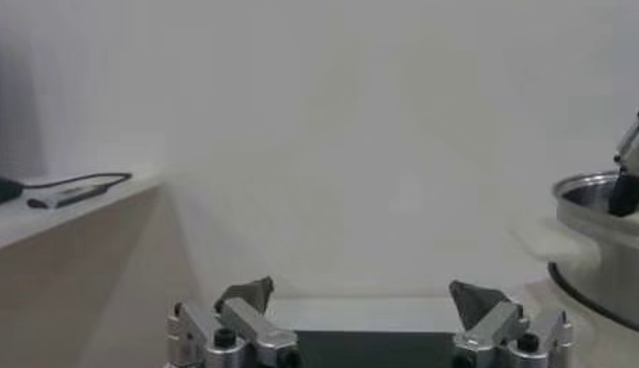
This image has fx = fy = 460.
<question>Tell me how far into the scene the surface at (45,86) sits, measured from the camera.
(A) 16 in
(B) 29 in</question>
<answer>B</answer>
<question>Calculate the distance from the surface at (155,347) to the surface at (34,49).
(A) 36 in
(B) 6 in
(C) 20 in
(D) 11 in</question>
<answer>C</answer>
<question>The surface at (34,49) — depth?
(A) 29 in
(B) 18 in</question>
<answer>A</answer>
